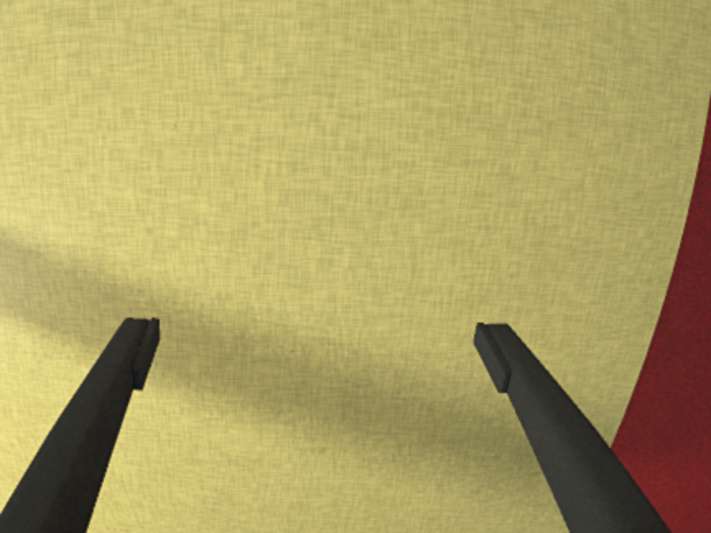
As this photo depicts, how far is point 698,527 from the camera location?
1.650 metres

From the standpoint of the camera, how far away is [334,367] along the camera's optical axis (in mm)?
369

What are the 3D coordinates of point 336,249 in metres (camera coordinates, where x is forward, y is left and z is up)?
(0.334, 0.011, 0.010)

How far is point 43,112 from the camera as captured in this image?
0.284 meters

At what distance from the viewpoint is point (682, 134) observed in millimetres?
322

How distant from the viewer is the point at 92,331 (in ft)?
1.133

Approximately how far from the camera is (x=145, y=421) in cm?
37.9

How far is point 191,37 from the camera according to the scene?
0.905 ft

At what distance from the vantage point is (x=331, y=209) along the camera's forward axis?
1.061ft

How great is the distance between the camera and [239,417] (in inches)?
15.01

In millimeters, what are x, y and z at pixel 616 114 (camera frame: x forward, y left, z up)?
(313, -151, 82)
